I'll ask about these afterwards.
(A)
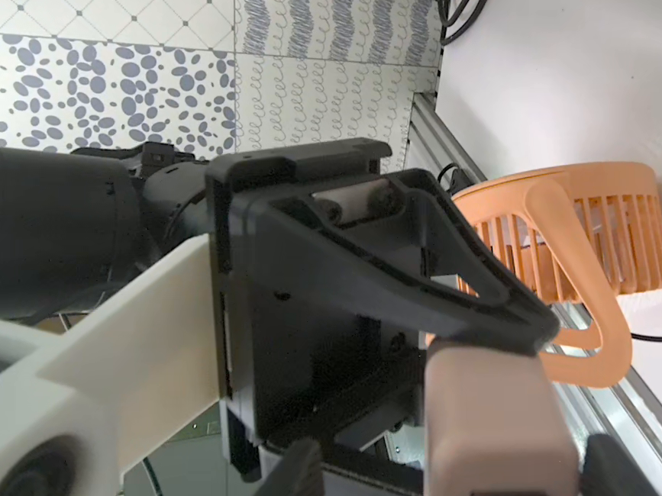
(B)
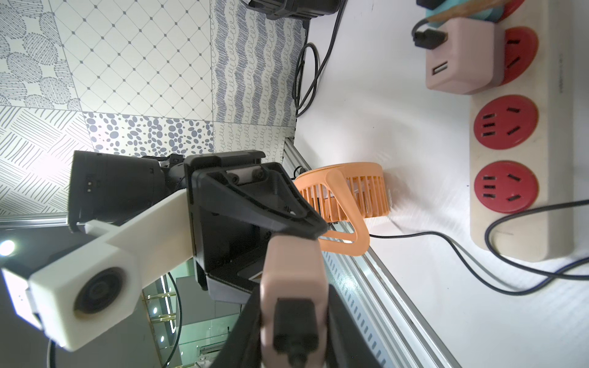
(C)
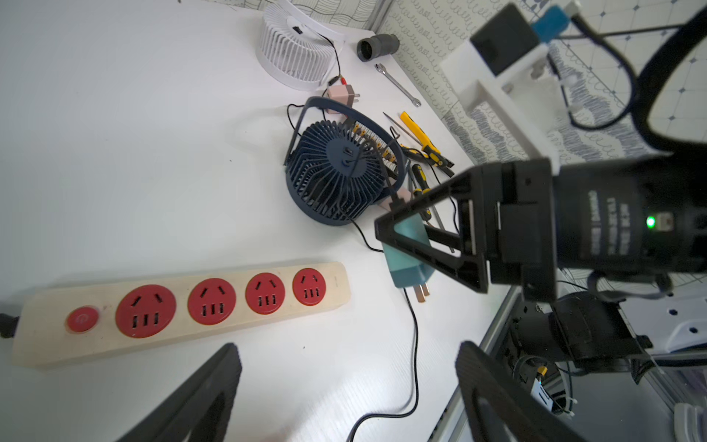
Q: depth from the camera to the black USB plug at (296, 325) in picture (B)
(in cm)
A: 6.5 centimetres
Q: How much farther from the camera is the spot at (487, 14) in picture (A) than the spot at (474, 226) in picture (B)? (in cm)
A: 33.2 centimetres
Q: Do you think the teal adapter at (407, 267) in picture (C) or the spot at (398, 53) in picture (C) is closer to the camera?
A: the teal adapter at (407, 267) in picture (C)
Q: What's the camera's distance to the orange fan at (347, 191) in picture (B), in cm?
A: 23.6 centimetres
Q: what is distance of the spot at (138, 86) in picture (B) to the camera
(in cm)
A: 58.6 centimetres
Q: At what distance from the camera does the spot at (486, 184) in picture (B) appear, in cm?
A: 16.4 centimetres
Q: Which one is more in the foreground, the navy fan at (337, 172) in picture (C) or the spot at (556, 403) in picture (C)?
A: the navy fan at (337, 172) in picture (C)
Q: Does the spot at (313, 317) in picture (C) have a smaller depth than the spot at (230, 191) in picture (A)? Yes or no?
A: no
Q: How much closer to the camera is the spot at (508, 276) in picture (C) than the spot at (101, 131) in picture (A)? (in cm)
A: 58.8 centimetres
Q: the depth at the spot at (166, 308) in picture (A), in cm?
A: 16.2 centimetres
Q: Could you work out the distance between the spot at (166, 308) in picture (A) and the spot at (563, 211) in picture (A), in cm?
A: 17.4 centimetres
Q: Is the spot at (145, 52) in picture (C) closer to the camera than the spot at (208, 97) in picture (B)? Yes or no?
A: yes
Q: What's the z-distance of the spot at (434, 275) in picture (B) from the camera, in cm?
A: 23.7 centimetres
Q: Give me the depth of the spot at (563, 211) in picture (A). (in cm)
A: 23.3 centimetres
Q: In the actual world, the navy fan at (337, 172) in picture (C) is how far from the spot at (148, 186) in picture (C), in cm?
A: 20.3 centimetres
